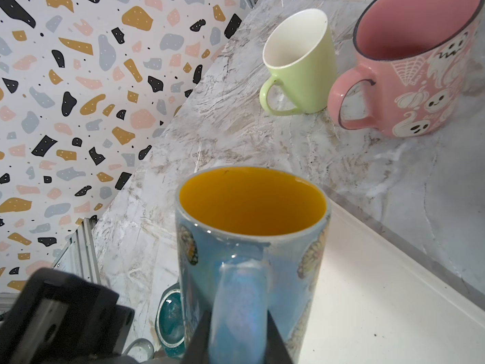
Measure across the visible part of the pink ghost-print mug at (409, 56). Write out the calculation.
Actual size: about 9.8 cm
Endpoints: (353, 41), (465, 72)
Apparent size = sqrt((465 - 353)^2 + (72 - 41)^2) = 116 px
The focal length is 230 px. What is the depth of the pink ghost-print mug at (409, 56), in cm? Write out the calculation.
Depth = focal length * actual size / apparent size = 230 * 9.8 / 116 = 19.4 cm
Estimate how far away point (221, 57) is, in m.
0.558
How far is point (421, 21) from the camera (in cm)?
21.7
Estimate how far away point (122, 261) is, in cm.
48.9
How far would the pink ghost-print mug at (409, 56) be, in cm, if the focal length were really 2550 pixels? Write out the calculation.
Depth = focal length * actual size / apparent size = 2550 * 9.8 / 116 = 215.4 cm
